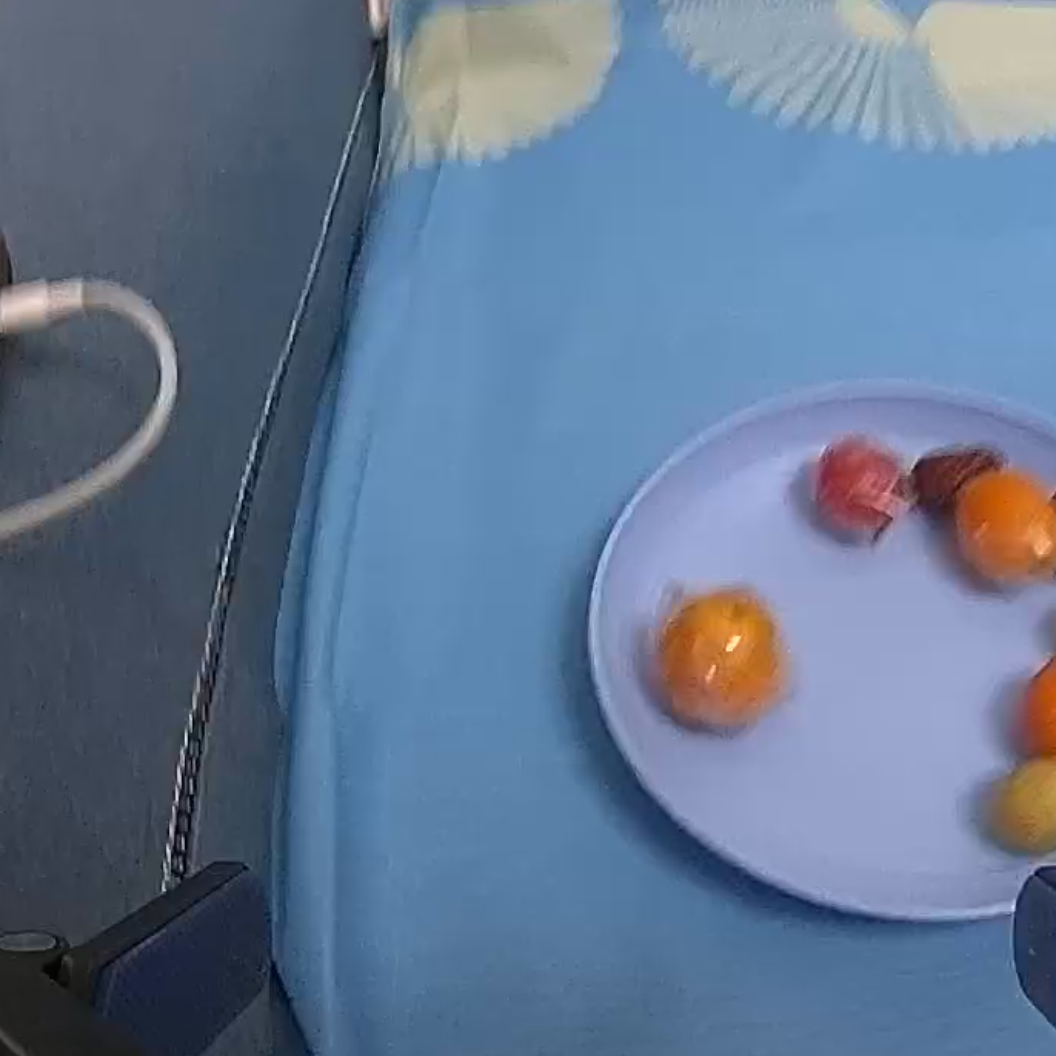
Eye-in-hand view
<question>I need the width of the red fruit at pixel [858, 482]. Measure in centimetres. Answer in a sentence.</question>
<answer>The width of the red fruit at pixel [858, 482] is 3.3 cm.</answer>
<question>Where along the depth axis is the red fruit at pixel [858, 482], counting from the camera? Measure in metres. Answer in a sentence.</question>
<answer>The red fruit at pixel [858, 482] is at a depth of 0.381 m.</answer>
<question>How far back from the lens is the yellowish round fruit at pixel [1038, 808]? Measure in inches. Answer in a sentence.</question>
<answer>Seen from the camera, the yellowish round fruit at pixel [1038, 808] lies at a depth of 12.1 in.</answer>
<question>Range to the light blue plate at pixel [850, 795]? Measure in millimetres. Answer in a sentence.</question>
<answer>Looking through the camera, the light blue plate at pixel [850, 795] is about 333 mm away.</answer>
